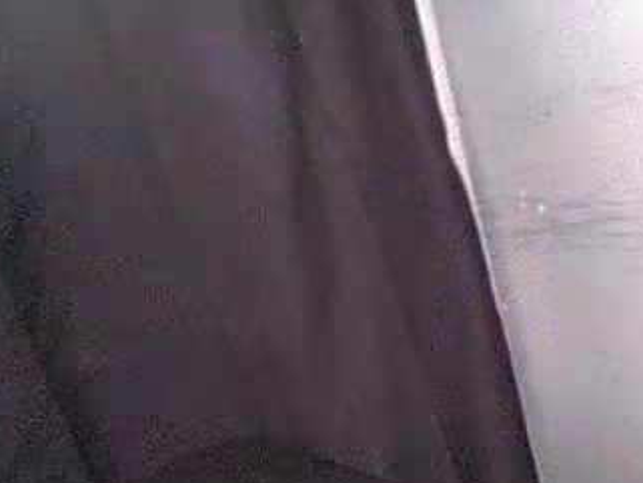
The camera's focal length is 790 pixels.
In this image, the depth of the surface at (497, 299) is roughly 36 inches.
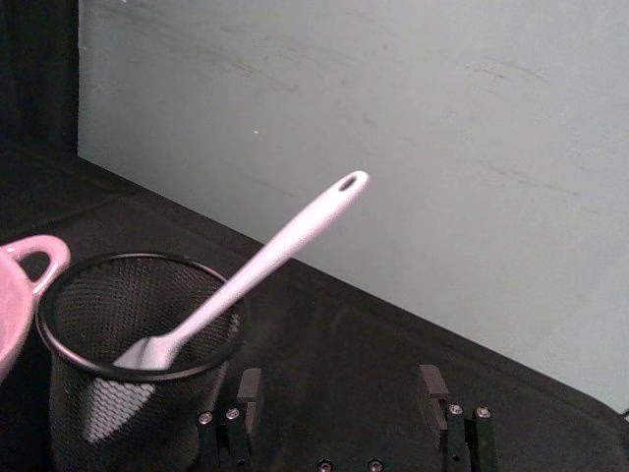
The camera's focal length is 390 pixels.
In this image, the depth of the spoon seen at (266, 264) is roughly 8 inches.
